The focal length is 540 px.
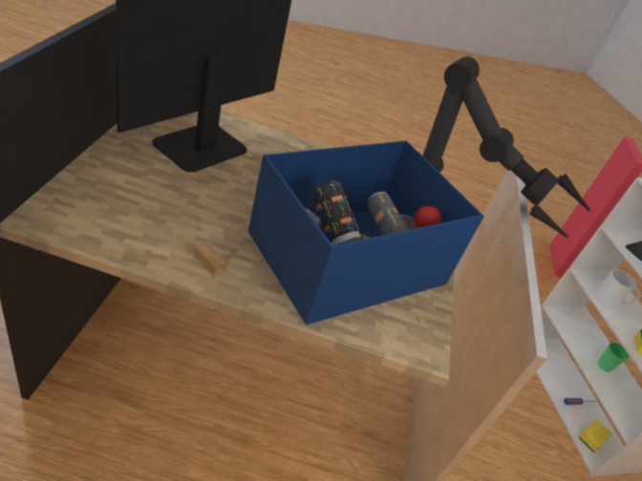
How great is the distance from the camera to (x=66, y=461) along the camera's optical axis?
4.713 ft

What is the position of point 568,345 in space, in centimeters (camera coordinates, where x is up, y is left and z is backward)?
(-37.4, -87.8, -191.2)

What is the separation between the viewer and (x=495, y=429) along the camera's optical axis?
1.824 meters

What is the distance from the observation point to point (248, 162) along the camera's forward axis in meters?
1.514

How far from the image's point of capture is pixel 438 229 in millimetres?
1129

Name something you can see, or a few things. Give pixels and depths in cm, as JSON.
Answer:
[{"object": "block", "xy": [210, 259], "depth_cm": 116.2}, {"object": "monitor", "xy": [195, 69], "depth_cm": 132.5}, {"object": "can", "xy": [385, 214], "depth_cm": 117.3}, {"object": "jar", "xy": [334, 213], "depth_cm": 114.9}]

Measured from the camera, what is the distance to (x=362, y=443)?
167.4cm

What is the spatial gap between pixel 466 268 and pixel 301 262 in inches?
30.86

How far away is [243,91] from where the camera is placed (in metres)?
1.503

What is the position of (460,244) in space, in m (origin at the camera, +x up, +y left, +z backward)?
(-0.010, -0.314, -1.222)

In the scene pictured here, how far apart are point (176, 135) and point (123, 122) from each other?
26.2 cm

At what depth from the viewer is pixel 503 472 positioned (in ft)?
5.614

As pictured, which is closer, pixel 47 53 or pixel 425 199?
pixel 47 53

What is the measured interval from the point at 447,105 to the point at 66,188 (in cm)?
95.2

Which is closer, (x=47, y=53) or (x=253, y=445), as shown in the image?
(x=47, y=53)

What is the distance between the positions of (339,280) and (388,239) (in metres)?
0.125

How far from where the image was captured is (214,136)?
1484 millimetres

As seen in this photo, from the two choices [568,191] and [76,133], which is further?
[568,191]
